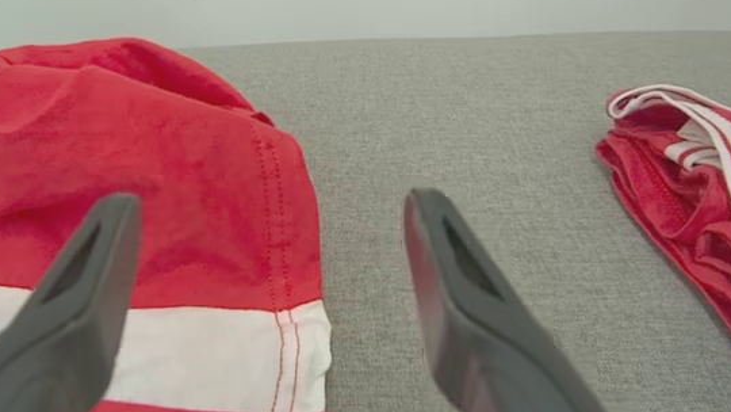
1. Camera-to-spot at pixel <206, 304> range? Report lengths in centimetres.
21.1 cm
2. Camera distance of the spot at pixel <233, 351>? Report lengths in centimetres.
20.2 cm
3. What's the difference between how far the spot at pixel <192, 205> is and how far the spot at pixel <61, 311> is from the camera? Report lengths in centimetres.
13.1 cm
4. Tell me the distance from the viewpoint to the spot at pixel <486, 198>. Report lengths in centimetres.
29.3 cm
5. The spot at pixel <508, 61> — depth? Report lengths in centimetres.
43.1 cm
